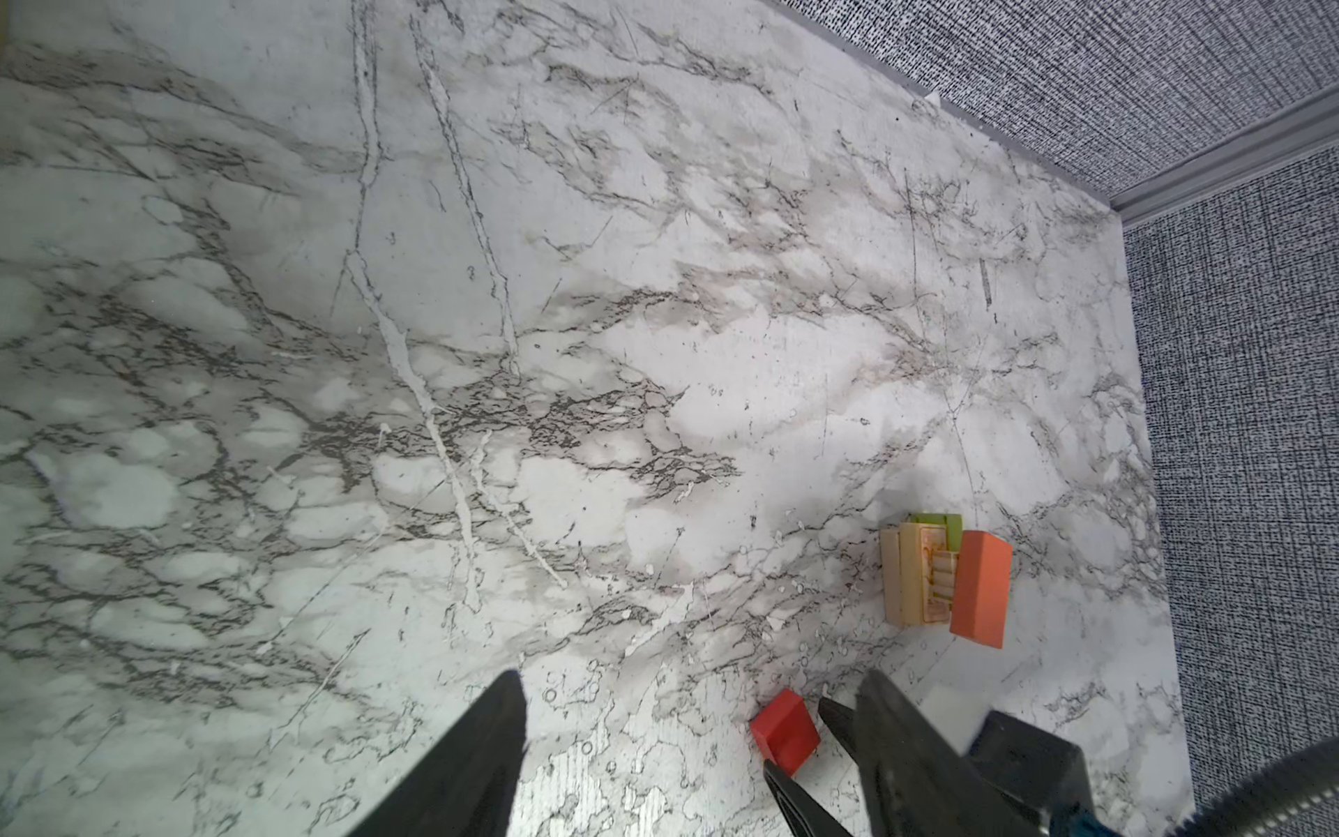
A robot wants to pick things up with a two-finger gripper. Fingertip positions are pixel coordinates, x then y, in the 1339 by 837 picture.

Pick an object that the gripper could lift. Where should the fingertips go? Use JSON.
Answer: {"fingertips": [[945, 504], [947, 653]]}

